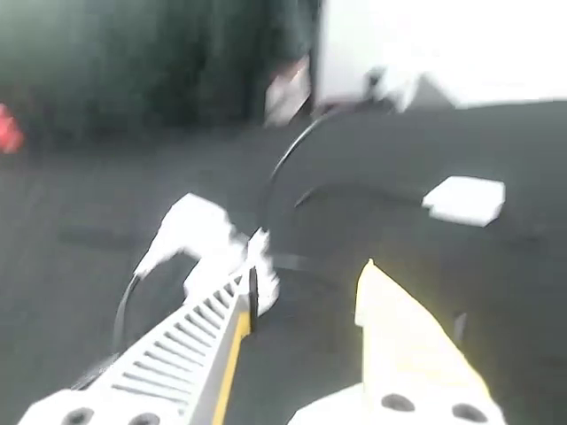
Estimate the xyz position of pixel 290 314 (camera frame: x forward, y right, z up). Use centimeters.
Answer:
(29.8, 1.1, -7.9)

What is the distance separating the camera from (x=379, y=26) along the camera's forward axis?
1062 millimetres

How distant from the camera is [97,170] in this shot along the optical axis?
1.387 ft

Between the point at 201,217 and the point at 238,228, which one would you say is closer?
the point at 201,217

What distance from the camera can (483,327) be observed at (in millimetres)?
291

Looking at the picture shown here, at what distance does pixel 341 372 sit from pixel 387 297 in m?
0.18

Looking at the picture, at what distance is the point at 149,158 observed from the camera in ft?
1.43

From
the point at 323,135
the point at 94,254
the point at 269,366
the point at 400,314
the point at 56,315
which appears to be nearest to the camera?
the point at 400,314

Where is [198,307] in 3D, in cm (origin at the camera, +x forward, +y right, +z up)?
(10.3, -2.0, -2.6)

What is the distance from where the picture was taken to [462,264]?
1.087ft

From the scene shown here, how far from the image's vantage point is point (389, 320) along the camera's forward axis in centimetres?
9.9

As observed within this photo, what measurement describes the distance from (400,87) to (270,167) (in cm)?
82.7

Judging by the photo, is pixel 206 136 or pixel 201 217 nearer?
pixel 201 217

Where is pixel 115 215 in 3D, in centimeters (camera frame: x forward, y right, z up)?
(37.4, -14.7, -0.7)

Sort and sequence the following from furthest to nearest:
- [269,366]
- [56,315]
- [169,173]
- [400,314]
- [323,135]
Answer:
[323,135], [169,173], [56,315], [269,366], [400,314]

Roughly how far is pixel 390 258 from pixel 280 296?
99mm

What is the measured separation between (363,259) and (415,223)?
67 millimetres

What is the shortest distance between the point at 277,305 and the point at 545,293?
8.14 inches

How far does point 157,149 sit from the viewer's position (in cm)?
45.0

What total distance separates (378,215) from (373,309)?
278 mm

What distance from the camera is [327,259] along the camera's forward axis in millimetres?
335

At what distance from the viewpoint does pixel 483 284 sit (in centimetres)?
31.7

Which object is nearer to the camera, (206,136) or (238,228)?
(238,228)
